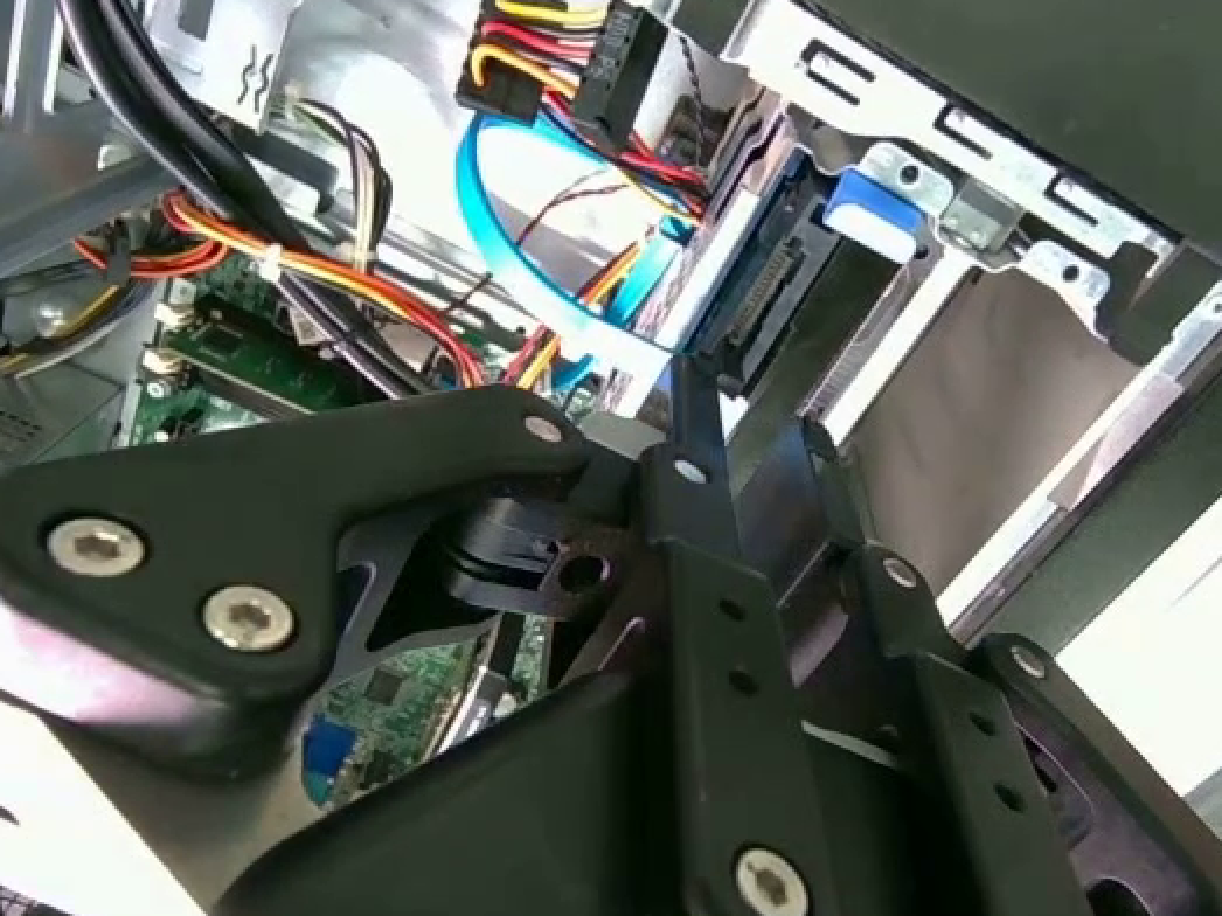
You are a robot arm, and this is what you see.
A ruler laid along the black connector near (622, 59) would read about 20mm.
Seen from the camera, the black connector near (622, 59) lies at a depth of 141mm.
